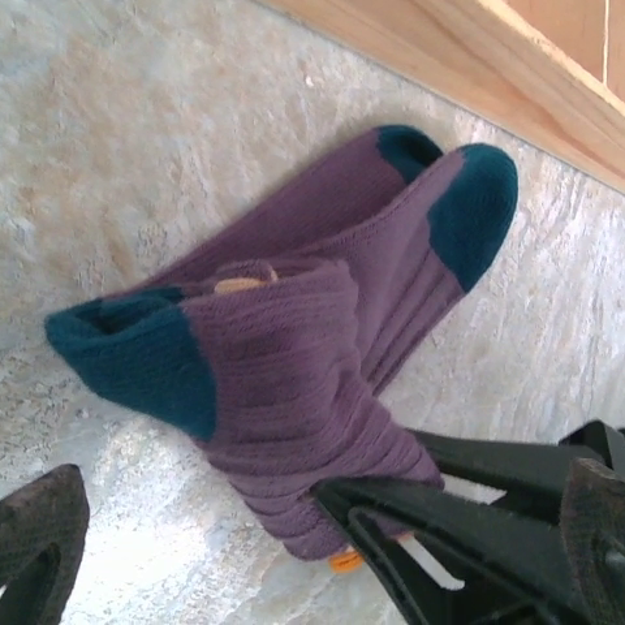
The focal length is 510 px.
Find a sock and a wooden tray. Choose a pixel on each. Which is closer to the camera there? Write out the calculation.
Sock: at (244, 357), depth ≈ 11.8 cm
Wooden tray: at (573, 104), depth ≈ 22.6 cm
Comparison: 11.8 < 22.6
Closer to the camera: sock
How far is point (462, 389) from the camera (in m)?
0.24
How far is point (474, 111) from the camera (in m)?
0.24
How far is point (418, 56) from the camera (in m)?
0.19
